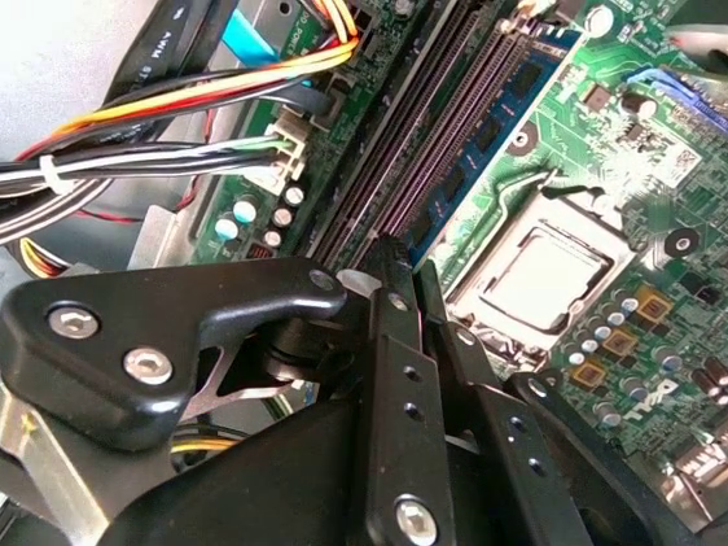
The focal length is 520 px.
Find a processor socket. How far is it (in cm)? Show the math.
Location: (548, 267)
Edges: (492, 328), (594, 215)
Apparent size = sqrt((594 - 492)^2 + (328 - 215)^2) = 152 px
Physical size ≈ 5.5 cm
Depth = focal length * physical size / apparent size = 520 * 5.5 / 152 = 18.8 cm
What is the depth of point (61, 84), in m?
0.18
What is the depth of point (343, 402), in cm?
9.4
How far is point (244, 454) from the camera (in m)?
0.07
